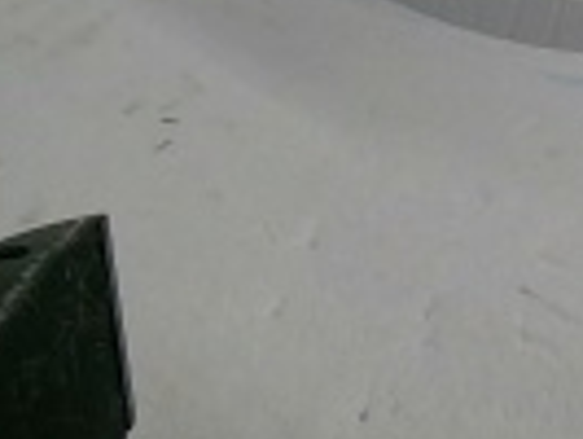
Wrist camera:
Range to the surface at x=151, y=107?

Approx. 22.2 centimetres.

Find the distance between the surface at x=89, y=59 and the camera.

Approx. 23.4 centimetres.

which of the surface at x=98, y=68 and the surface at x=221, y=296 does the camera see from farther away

The surface at x=98, y=68.

